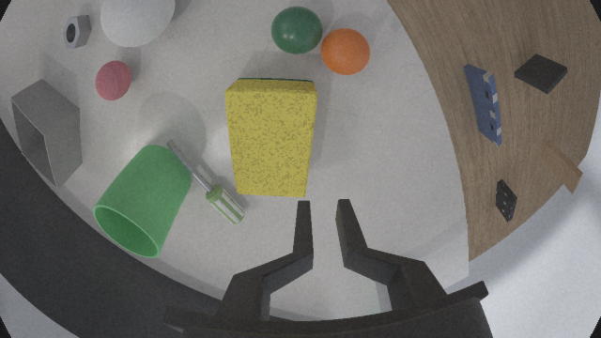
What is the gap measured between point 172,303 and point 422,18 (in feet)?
5.154

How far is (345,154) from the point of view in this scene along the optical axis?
9.05 inches

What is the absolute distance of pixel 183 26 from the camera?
0.139m

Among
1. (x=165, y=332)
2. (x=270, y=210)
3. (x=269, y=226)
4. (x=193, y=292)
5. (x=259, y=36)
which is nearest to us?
(x=259, y=36)

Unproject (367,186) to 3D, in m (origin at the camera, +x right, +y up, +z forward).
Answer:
(0.087, -0.023, 0.260)

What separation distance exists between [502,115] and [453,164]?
5.368ft

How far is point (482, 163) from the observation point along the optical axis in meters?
1.327

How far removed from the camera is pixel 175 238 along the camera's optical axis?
337 mm

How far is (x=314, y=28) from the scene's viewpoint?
4.80 inches

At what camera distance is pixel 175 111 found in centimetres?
19.1

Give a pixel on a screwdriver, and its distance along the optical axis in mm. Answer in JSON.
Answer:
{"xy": [213, 192], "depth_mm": 235}

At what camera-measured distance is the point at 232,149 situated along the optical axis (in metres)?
0.176

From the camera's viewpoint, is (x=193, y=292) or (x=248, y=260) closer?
(x=248, y=260)

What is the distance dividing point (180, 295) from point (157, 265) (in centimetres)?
12.9

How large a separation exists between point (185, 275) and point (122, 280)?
0.192 m

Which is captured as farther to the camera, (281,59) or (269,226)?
(269,226)

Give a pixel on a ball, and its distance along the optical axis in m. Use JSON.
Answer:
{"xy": [345, 51], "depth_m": 0.129}

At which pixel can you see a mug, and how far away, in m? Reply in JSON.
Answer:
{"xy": [144, 201], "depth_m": 0.160}

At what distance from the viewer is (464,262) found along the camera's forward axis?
1.603ft

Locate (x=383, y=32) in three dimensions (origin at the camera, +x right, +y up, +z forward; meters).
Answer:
(0.075, 0.123, 0.149)

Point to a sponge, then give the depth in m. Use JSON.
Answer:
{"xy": [270, 134], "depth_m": 0.168}
